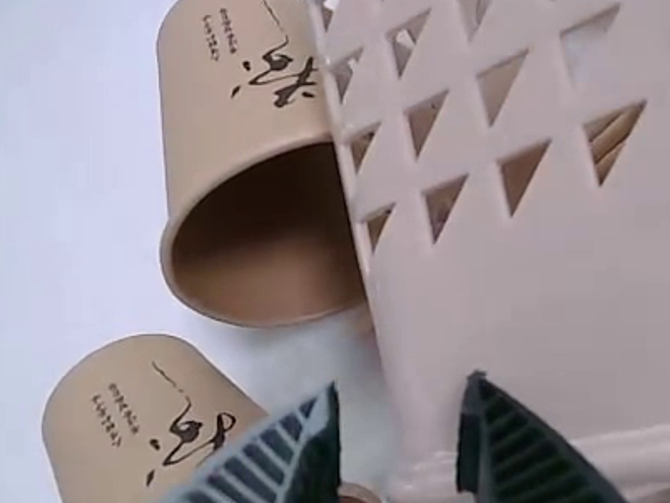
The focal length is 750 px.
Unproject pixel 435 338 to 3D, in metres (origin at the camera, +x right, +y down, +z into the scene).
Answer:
(0.019, 0.016, 0.139)

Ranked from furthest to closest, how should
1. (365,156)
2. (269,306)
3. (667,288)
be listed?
(269,306) → (365,156) → (667,288)

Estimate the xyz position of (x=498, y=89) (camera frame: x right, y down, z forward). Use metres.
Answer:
(0.029, -0.029, 0.133)

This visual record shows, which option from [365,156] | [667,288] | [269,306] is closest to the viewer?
[667,288]

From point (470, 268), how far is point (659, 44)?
0.157 feet

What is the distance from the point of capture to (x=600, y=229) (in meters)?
0.118

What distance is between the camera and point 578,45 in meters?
0.127

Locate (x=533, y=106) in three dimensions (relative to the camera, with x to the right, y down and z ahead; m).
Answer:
(0.034, -0.025, 0.128)

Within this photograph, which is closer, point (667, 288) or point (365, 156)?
point (667, 288)

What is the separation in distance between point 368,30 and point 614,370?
0.082 m

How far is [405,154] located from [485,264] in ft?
0.091

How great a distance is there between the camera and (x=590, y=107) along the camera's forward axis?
0.123 m

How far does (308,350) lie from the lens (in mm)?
222

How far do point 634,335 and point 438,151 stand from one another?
48mm

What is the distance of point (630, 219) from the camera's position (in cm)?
11.5

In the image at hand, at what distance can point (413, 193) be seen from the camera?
0.143m

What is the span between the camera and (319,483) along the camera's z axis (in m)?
0.116

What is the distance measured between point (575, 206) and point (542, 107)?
0.73 inches

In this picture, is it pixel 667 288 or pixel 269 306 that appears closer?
pixel 667 288

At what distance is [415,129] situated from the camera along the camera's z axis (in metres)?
0.147

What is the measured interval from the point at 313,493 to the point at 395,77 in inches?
3.14

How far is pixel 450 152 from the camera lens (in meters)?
0.137

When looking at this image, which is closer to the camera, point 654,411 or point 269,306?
point 654,411
